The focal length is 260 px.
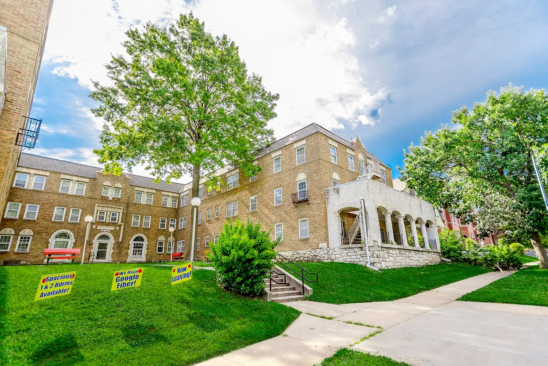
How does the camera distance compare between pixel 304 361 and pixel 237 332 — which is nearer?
pixel 304 361

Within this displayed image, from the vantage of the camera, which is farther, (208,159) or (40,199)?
(40,199)

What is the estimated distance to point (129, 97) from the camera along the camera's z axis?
19.5 m

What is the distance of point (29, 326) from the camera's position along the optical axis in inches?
203

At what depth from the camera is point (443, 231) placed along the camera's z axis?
28562 mm

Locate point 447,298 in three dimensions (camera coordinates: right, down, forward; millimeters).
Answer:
(6599, 4393, 9891)

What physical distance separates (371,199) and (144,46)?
20518mm

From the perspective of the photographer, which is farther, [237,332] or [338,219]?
[338,219]

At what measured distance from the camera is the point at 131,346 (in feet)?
15.8

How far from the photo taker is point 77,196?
27984 mm

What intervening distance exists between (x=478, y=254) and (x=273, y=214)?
722 inches

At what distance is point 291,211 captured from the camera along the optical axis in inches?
827

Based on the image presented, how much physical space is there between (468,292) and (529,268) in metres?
14.4

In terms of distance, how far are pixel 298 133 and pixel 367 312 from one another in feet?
56.1

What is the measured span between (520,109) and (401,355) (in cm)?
2278

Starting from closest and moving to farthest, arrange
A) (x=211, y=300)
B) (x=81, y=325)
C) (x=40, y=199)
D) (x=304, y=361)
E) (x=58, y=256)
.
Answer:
(x=304, y=361) → (x=81, y=325) → (x=211, y=300) → (x=58, y=256) → (x=40, y=199)

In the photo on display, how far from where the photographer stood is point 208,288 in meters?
8.70

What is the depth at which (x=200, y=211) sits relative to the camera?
30.8 m

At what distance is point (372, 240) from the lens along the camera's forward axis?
16.5m

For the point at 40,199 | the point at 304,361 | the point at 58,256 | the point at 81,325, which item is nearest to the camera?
the point at 304,361

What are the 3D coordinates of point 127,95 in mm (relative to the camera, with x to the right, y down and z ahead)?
(-11103, -6593, 19672)

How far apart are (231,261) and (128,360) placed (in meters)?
4.40

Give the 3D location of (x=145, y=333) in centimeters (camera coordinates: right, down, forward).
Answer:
(-265, 311, 538)
